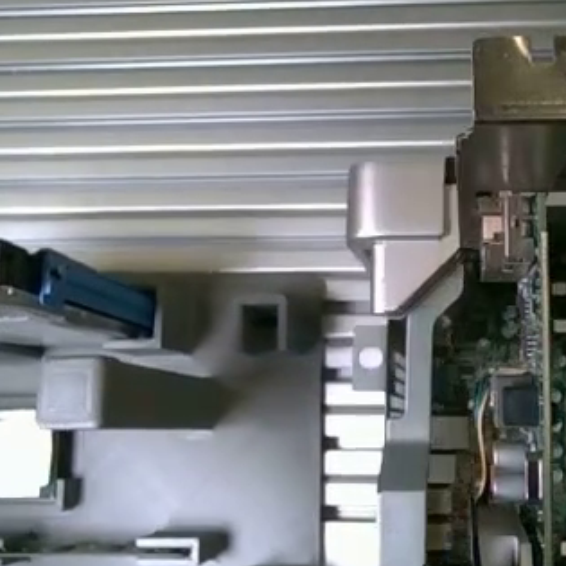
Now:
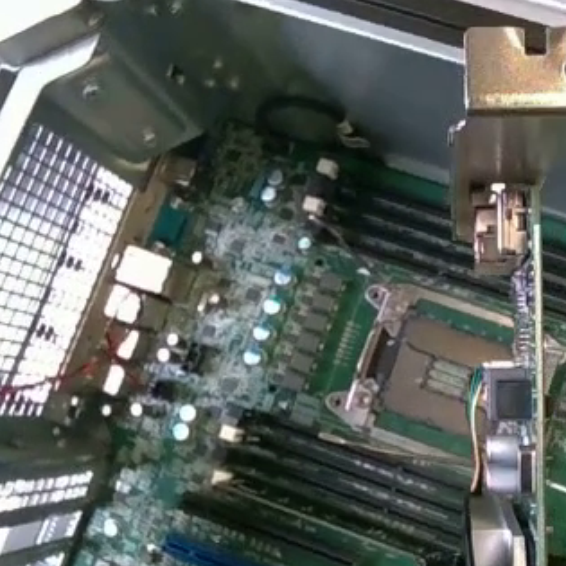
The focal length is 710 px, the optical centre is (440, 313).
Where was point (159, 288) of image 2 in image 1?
[466, 445]
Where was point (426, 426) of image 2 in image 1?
out of view
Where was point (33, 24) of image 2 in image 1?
[424, 277]
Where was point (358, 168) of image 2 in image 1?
out of view
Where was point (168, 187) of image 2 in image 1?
hidden
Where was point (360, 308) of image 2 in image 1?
out of view
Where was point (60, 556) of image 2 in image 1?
out of view
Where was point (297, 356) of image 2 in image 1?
out of view
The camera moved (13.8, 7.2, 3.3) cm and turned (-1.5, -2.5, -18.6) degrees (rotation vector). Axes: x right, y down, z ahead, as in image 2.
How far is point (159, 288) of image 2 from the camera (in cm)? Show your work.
Match in image 1: (466, 445)
Lens distortion: small
With the camera's turn undone = (466, 445) rotated by (1.5, 2.5, 18.6) degrees = (456, 433)
Disparity in x = 456 - 159 = 297 px
Pixels from centre = 456 - 440 = 16 px
Depth = (focal length · move right - pixels from centre · move ahead) / disparity = (710 · 13.8 - 16 · 3.3) / 297 = (9798 - 52.8) / 297 = 9745.2 / 297 = 32.8 cm
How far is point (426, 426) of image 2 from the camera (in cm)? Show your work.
Match in image 1: out of view, so can't triangulate
Estimated depth ≈ 33.8 cm
